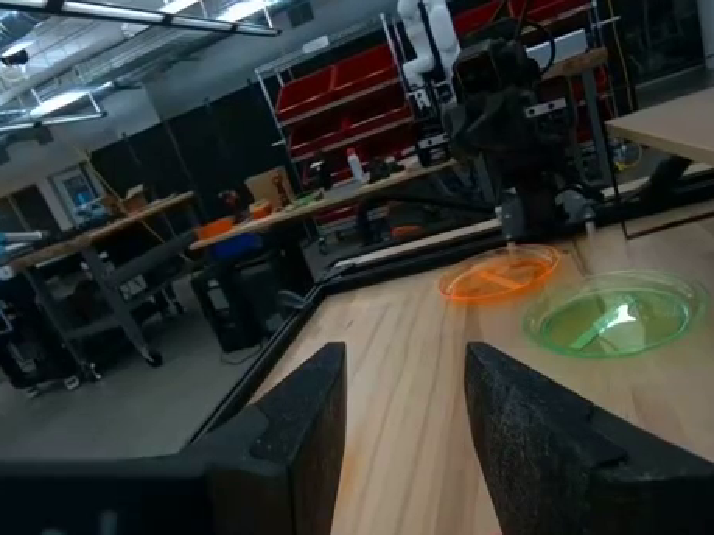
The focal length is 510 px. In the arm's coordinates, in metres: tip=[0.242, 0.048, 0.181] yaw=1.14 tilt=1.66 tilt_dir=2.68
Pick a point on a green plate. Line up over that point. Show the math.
Green plate: pixel (615, 314)
Going straight down, the gripper lands: below the image
Error right in the image ≈ 0.180 m
Error up in the image ≈ 0.355 m
Image right, in the arm's axes = (cos(yaw), sin(yaw)) = (cos(1.14), sin(1.14)) = (0.418, 0.909)
Image up, in the arm's axes = (-sin(yaw), cos(yaw)) = (-0.909, 0.418)
Move = error right × image right + error up × image up = 0.180 × (0.418, 0.909) + 0.355 × (-0.909, 0.418) = (-0.247, 0.312) m
Goal = tip + move = (0.242, 0.048) + (-0.247, 0.312) = (-0.005, 0.360) m
Length of the move = √((-0.247)² + 0.312²) = 0.398 m
Lined up to begin with (within 0.02 m)? 0.398 ≥ 0.02, so no
